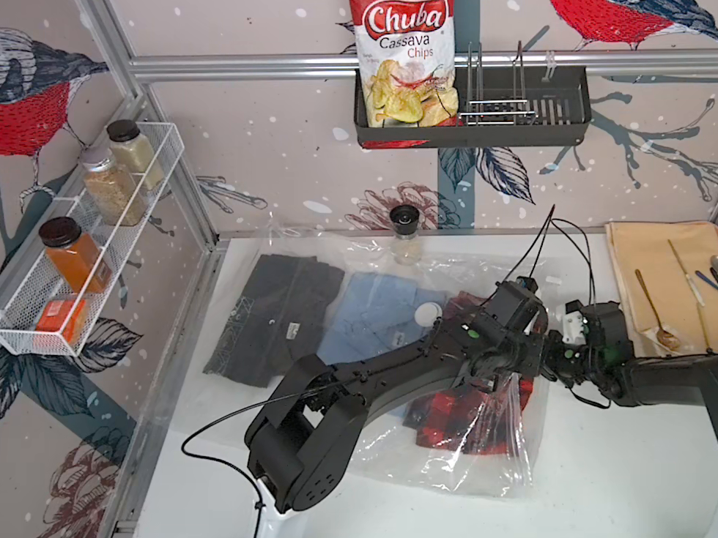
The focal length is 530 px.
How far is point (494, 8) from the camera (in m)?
0.921
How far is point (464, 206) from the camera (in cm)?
125.4
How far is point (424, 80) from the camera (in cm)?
86.2
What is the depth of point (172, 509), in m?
0.853
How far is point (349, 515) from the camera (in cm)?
85.1
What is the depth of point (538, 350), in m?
0.805
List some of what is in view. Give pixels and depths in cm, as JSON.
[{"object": "red cassava chips bag", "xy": [404, 20], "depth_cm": 83.1}, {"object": "small orange box", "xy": [53, 317], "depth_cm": 67.9}, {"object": "gold spoon", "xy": [639, 281], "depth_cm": 114.2}, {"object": "orange spice jar", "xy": [72, 252], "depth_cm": 67.3}, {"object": "gold chopstick", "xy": [700, 303], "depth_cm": 109.7}, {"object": "spice jar silver lid", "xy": [114, 197], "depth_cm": 77.5}]
